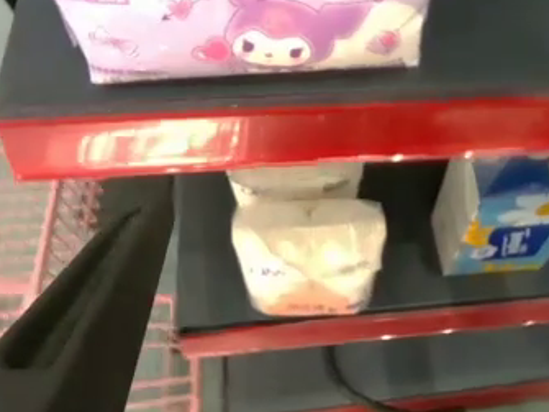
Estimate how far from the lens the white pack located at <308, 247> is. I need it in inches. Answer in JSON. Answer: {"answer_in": 22.9}
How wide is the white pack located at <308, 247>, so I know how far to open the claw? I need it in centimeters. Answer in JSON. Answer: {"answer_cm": 15.5}
